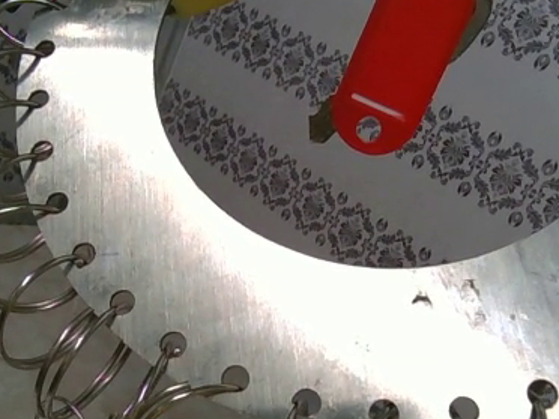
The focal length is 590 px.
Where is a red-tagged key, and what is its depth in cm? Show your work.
Position in the image: (424, 6)
Endpoints: (363, 31), (443, 70)
Span in the image = sqrt((443 - 363)**2 + (70 - 31)**2) = 89 px
Physical span ~ 2.1 cm
Distance from the camera = focal length * physical span / span in the image = 590 * 2.1 / 89 = 13.9 cm
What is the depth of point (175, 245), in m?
0.101
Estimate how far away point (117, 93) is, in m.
0.112
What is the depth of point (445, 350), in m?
0.090
